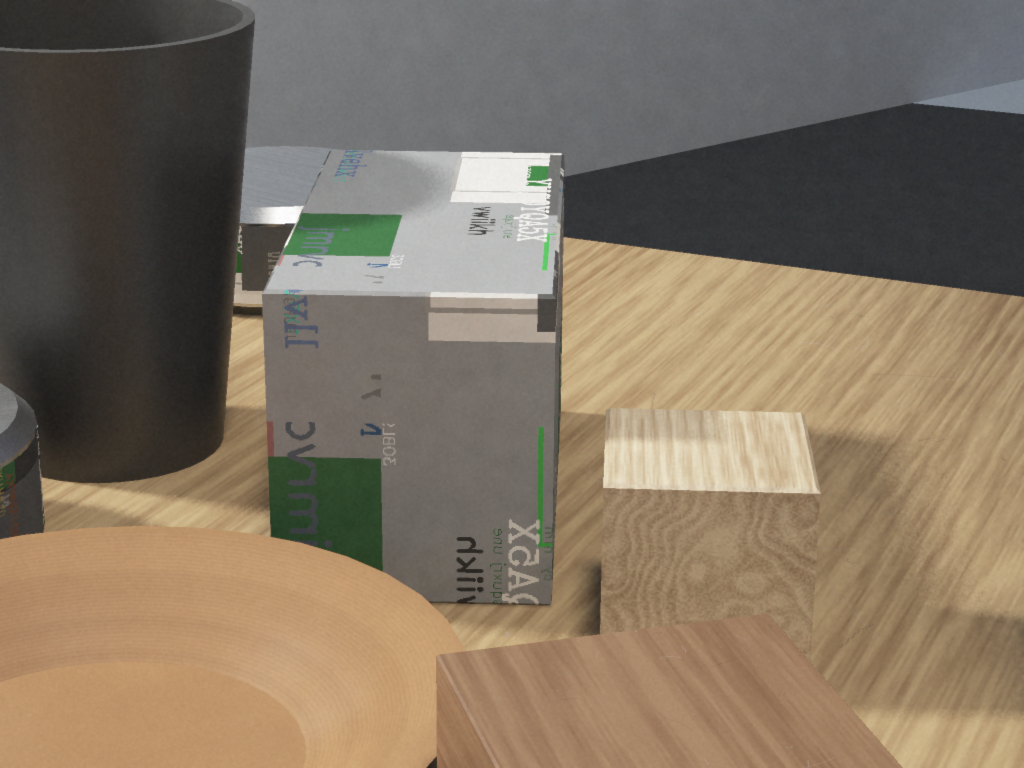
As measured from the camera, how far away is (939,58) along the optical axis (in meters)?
5.096

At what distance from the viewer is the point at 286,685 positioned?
1.441 ft

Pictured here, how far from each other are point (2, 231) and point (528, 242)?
0.131 m

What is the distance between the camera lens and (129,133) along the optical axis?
512 millimetres

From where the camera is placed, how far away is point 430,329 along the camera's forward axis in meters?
0.464

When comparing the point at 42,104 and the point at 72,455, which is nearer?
the point at 42,104

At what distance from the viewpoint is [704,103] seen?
4.632m

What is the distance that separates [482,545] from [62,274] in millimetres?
128

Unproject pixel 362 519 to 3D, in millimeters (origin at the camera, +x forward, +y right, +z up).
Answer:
(481, -33, -30)

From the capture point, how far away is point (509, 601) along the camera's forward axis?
486 millimetres

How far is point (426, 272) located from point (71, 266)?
101 millimetres

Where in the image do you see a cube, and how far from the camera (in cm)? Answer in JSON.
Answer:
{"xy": [708, 519], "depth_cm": 44.2}

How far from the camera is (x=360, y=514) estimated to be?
48.0 centimetres

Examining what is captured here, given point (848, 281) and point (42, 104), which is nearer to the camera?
point (42, 104)

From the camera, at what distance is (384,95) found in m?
4.076

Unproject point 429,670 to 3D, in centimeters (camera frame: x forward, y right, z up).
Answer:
(41.9, -1.6, -5.6)

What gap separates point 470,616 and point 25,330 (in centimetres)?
14.0
